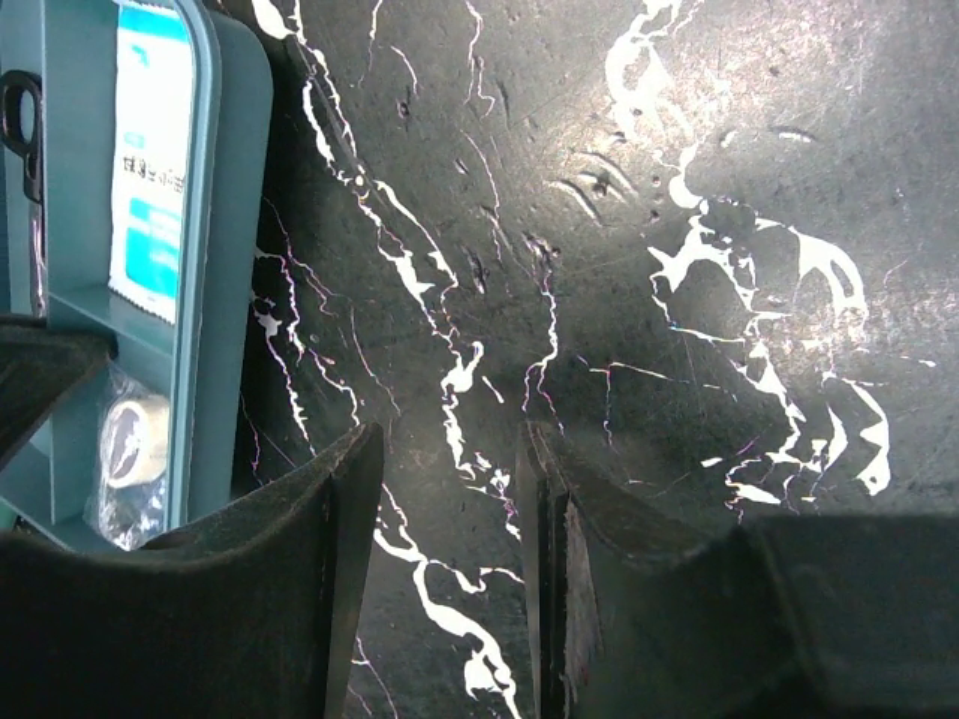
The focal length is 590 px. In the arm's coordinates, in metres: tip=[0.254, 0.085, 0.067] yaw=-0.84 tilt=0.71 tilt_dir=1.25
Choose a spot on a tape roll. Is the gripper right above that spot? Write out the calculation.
Tape roll: at (135, 433)
Where the gripper would land: (515, 373)
Gap right in the image ≈ -0.139 m
Gap up in the image ≈ -0.030 m
Image right, in the arm's axes = (cos(yaw), sin(yaw)) = (cos(-0.84), sin(-0.84)) = (0.667, -0.745)
Image up, in the arm's axes = (-sin(yaw), cos(yaw)) = (0.745, 0.667)
Move = gap right * image right + gap up * image up = -0.139 * (0.667, -0.745) + (-0.030) * (0.745, 0.667) = (-0.115, 0.084) m
Goal = tip + move = (0.254, 0.085) + (-0.115, 0.084) = (0.139, 0.169) m
Distance to move = sqrt((-0.115)^2 + 0.084^2) = 0.142 m
Lined up (within 0.02 m)? 0.142 >= 0.02, so no
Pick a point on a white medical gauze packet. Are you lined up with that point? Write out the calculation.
White medical gauze packet: at (155, 60)
Where the gripper would land: (515, 373)
Gap right in the image ≈ -0.121 m
Gap up in the image ≈ 0.100 m
Image right, in the arm's axes = (cos(yaw), sin(yaw)) = (cos(-0.84), sin(-0.84)) = (0.667, -0.745)
Image up, in the arm's axes = (-sin(yaw), cos(yaw)) = (0.745, 0.667)
Move = gap right * image right + gap up * image up = -0.121 * (0.667, -0.745) + 0.100 * (0.745, 0.667) = (-0.006, 0.157) m
Goal = tip + move = (0.254, 0.085) + (-0.006, 0.157) = (0.248, 0.242) m
Distance to move = sqrt((-0.006)^2 + 0.157^2) = 0.157 m
Lined up (within 0.02 m)? 0.157 >= 0.02, so no
